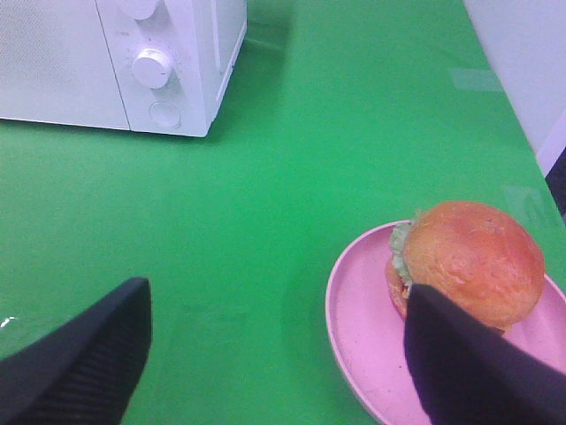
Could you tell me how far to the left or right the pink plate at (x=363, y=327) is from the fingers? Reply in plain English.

Seen from the wrist camera, the pink plate at (x=363, y=327) is offset from the fingertips by 7.1 cm to the right.

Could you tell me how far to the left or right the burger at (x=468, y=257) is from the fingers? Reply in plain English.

Seen from the wrist camera, the burger at (x=468, y=257) is offset from the fingertips by 13.0 cm to the right.

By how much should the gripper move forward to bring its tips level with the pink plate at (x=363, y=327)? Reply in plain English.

The along-axis distance from the fingertips to the pink plate at (x=363, y=327) works out to 20.4 cm.

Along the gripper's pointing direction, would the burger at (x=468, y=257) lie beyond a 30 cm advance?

nope

